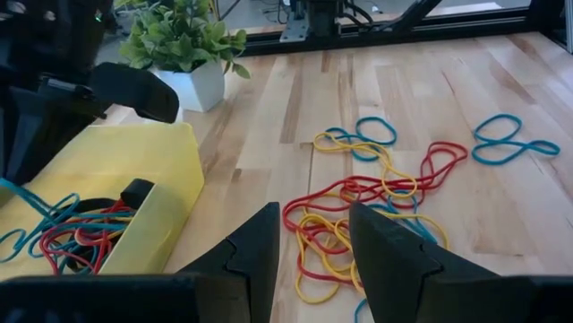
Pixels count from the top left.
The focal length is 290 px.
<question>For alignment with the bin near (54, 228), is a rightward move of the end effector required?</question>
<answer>No</answer>
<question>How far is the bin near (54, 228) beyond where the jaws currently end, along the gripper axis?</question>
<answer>13.2 cm</answer>
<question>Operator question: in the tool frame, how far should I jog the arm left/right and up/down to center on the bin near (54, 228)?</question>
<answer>22.8 cm to the left / 9.1 cm down</answer>
